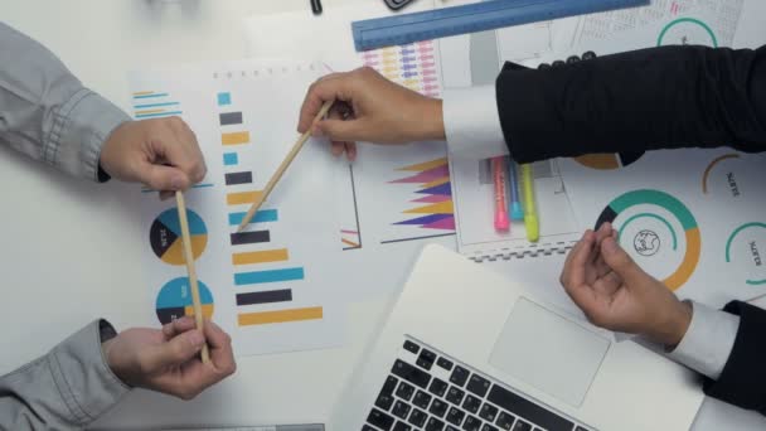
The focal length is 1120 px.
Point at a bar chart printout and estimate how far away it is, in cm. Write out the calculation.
Pixel: (277, 236)
Endpoints: (224, 64), (272, 352)
Size in the image = √((272 - 224)² + (352 - 64)²) = 292 px
Actual size ≈ 29.8 cm
Distance from the camera = focal length × actual size / size in the image = 1120 × 29.8 / 292 = 114.3 cm
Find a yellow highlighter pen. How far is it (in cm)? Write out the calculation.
Pixel: (529, 204)
Endpoints: (525, 164), (533, 241)
Size in the image = √((533 - 525)² + (241 - 164)²) = 77 px
Actual size ≈ 7.7 cm
Distance from the camera = focal length × actual size / size in the image = 1120 × 7.7 / 77 = 112.0 cm
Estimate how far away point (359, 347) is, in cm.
113.5
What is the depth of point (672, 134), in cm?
106.1
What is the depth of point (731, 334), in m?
1.064
